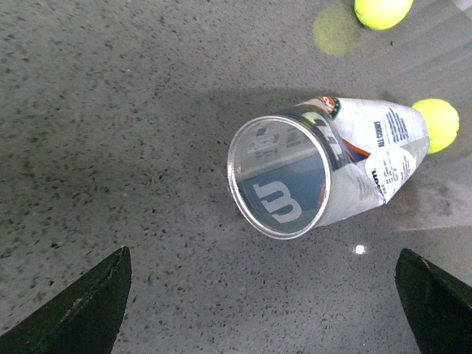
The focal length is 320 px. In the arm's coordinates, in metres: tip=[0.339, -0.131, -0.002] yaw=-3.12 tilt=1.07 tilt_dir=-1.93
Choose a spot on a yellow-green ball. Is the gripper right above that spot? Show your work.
Yellow-green ball: pixel (379, 10)
Spot straight below the gripper: (143, 292)
Error right in the image: about 0.224 m
Error up in the image: about 0.340 m
Image right, in the arm's axes = (cos(yaw), sin(yaw)) = (cos(-3.12), sin(-3.12)) = (-1.000, -0.022)
Image up, in the arm's axes = (-sin(yaw), cos(yaw)) = (0.022, -1.000)
Move = error right * image right + error up * image up = 0.224 * (-1.000, -0.022) + 0.340 * (0.022, -1.000) = (-0.217, -0.345) m
New position = tip + move = (0.339, -0.131) + (-0.217, -0.345) = (0.122, -0.476) m
Length of the move = sqrt((-0.217)^2 + (-0.345)^2) = 0.408 m
Lined up (within 0.02 m)? 0.408 >= 0.02, so no
